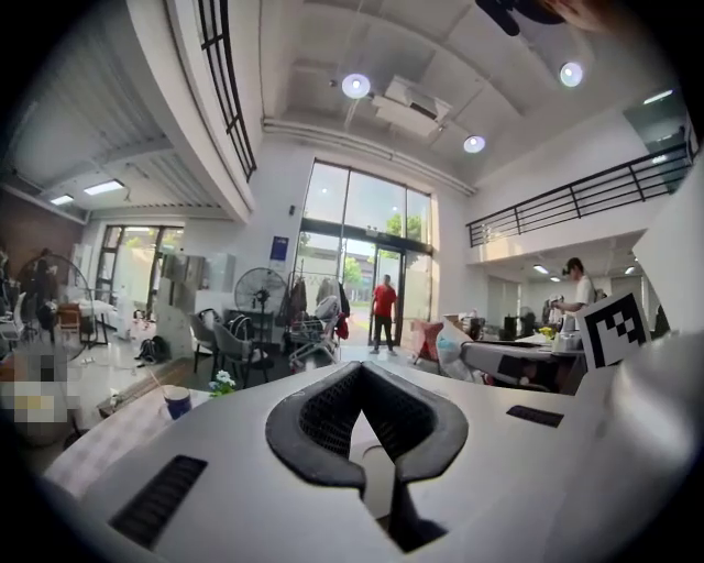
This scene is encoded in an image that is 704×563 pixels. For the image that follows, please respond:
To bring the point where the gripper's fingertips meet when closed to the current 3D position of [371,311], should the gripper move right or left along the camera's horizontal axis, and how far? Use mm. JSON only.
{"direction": "right", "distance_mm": 326}

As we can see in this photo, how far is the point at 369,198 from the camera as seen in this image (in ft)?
13.433

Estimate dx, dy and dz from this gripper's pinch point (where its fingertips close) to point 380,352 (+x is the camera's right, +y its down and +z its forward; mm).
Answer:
(488, 1524, 3328)

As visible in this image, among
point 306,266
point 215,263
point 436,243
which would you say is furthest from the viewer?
point 436,243

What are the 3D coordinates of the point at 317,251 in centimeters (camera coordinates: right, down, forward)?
(-87.2, -63.3, 356.1)

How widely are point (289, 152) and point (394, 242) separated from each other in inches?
135.51

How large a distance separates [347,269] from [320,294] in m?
0.895

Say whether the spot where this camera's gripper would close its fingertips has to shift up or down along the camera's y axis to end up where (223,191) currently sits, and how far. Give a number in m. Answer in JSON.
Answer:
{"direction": "up", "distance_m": 1.296}

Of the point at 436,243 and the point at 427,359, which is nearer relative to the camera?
the point at 427,359

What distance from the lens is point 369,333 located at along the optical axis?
3.863 meters

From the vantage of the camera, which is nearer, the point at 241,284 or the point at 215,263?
the point at 215,263

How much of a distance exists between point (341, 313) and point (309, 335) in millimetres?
623

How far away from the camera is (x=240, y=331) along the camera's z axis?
1.373 metres

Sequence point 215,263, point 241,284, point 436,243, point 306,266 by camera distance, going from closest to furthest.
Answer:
point 215,263
point 241,284
point 306,266
point 436,243

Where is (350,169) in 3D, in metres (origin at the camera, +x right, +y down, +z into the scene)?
(-0.185, -2.961, 3.992)

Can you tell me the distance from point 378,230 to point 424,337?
107.26 inches

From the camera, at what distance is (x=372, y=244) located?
13.246 ft

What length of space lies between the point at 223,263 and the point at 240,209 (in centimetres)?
99.2

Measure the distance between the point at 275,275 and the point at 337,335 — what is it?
1770 millimetres

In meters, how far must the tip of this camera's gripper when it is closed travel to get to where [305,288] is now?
2.970

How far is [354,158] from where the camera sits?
3737 millimetres

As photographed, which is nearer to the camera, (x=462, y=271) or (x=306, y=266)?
(x=306, y=266)

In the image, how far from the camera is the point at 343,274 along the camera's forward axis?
375.2cm

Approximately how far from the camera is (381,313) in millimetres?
3677

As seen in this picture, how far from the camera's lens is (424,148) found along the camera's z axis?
426.9cm

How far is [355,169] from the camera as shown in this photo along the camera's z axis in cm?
403.2

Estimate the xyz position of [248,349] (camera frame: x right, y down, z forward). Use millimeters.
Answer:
(-1011, 642, 1320)
